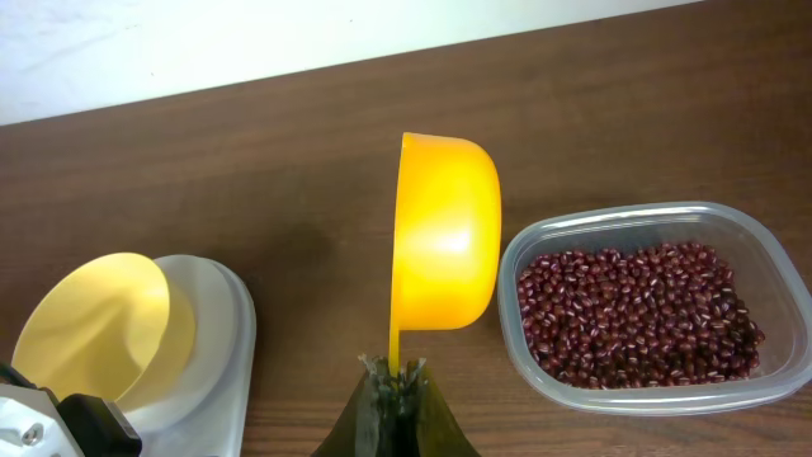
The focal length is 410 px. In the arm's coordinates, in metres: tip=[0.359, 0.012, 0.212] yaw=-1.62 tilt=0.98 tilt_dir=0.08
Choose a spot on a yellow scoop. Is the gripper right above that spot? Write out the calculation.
Yellow scoop: pixel (443, 235)
Going straight down, the gripper lands at: (461, 440)
Gap right in the image ≈ 0.012 m (measured in the arm's xy plane; from this camera angle, the point appears left of the landing spot)
Gap up in the image ≈ 0.028 m
Image right, in the arm's axes = (cos(yaw), sin(yaw)) = (cos(-1.62), sin(-1.62)) = (-0.049, -0.999)
Image up, in the arm's axes = (-sin(yaw), cos(yaw)) = (0.999, -0.049)
Move = gap right × image right + gap up × image up = 0.012 × (-0.049, -0.999) + 0.028 × (0.999, -0.049) = (0.027, -0.013) m
Target = tip + move = (0.359, 0.012) + (0.027, -0.013) = (0.386, -0.001) m
Distance to move = √(0.027² + (-0.013)²) = 0.030 m
Lined up (within 0.02 m)? 0.030 ≥ 0.02, so no
